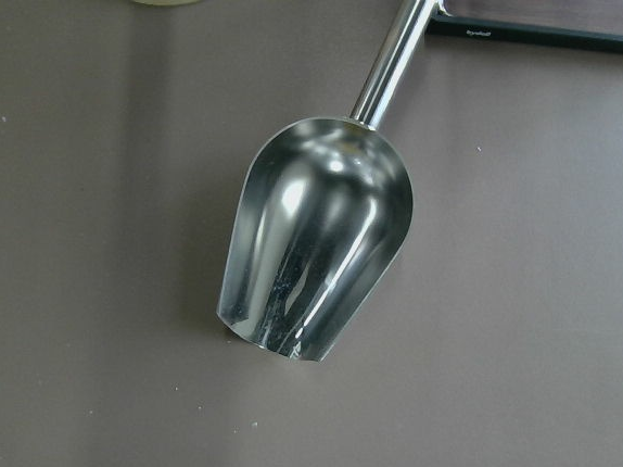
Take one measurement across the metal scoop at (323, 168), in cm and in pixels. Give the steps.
True size ~ 9.1 cm
Edges: (259, 152), (411, 190)
Apparent size = sqrt((411 - 259)**2 + (190 - 152)**2) = 157 px
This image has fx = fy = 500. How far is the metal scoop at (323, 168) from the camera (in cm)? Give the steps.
Distance from the camera = focal length * true size / apparent size = 500 * 9.1 / 157 = 29.0 cm
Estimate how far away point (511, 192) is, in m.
0.330
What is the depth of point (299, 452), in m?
0.319
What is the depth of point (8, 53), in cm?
31.3
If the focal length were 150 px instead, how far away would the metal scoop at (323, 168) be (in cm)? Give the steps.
Distance from the camera = focal length * true size / apparent size = 150 * 9.1 / 157 = 8.7 cm
